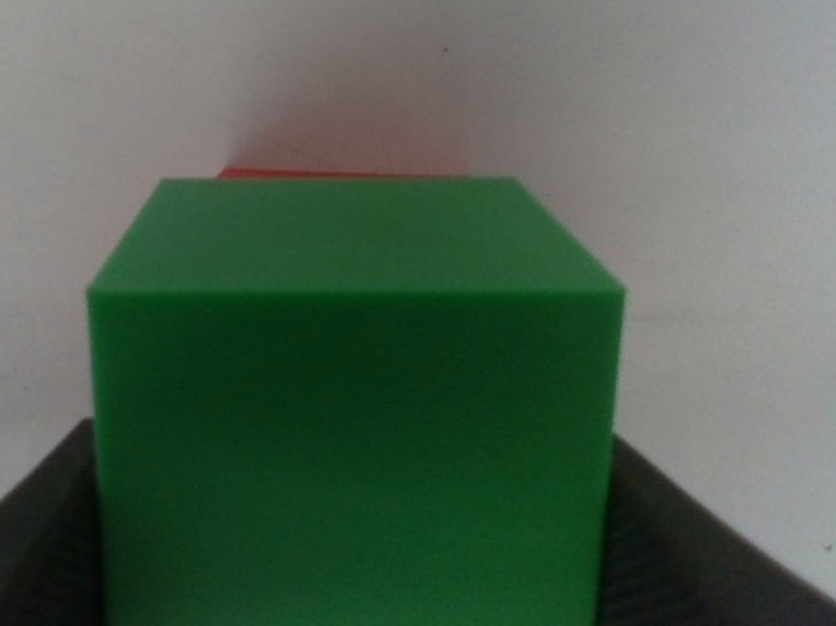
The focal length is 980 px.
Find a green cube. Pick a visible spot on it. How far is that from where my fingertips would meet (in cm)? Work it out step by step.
Where the fingertips would meet: pixel (343, 497), depth ≈ 11.9 cm
Green cube: pixel (353, 413), depth ≈ 10.0 cm
Forward = object depth − fingertip depth = 10.0 − 11.9 = -1.9 cm
Right of the fingertips ≈ 0.0 cm
Down from the fingertips ≈ -1.4 cm
Total distance = √(forward² + right² + down²) = √((-1.9)² + 0.0² + (-1.4)²) = 2.4 cm
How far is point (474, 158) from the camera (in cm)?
19.1
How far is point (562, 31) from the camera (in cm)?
18.5
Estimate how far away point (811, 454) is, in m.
0.198
